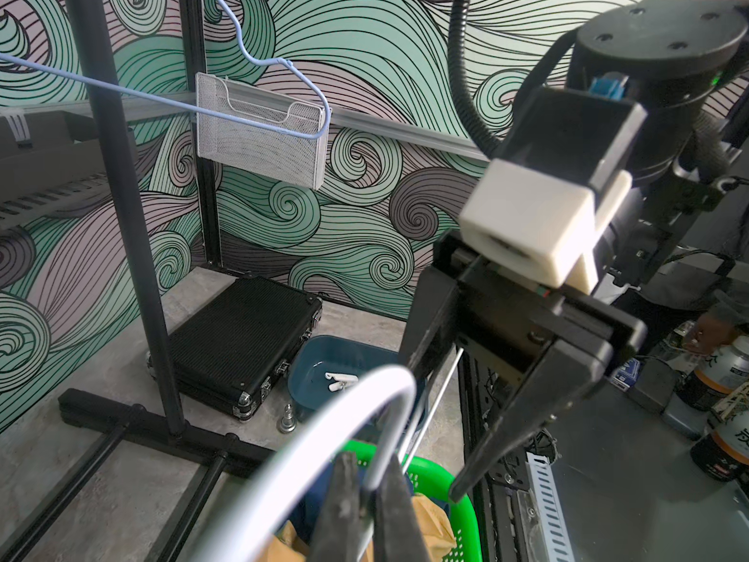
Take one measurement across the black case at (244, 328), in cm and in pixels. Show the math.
Physical size ≈ 28.5 cm
Edge pixels: (198, 400), (274, 282)
Apparent size = √((274 − 198)² + (400 − 282)²) = 140 px
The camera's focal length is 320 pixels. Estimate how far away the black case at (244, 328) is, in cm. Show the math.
Distance = focal length × physical size / apparent size = 320 × 28.5 / 140 = 65.1 cm
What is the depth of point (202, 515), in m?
0.439
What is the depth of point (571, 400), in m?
0.136
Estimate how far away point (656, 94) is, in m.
0.130
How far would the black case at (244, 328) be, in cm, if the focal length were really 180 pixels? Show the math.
Distance = focal length × physical size / apparent size = 180 × 28.5 / 140 = 36.6 cm
